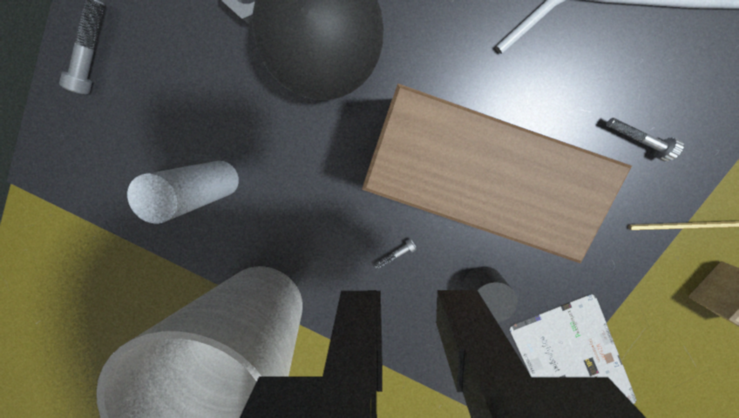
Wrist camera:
How far must I push the gripper forward so the fingertips line up with the block at x=492, y=174? Answer in m. Reply in plain English. Along where the gripper points, the separation between its tips and the block at x=492, y=174 is 0.027 meters.
Tell me the along-axis distance from the gripper's tips to the ball. Answer in m. Reply in plain English. Measured along the approach axis, the fingertips are short of the ball by 0.036 meters.
Shift the hand to face the ball: how much over and up or down? Answer in m. Reply in plain English. In the plane normal to the approach direction, the tool must move to align with the ball by 0.032 meters left and 0.088 meters up.
which direction should the robot hand go, and how much, to face the cup straight on
Answer in m. Reply in plain English. To point right at the cup, I need to shift 0.104 meters left and 0.069 meters down.
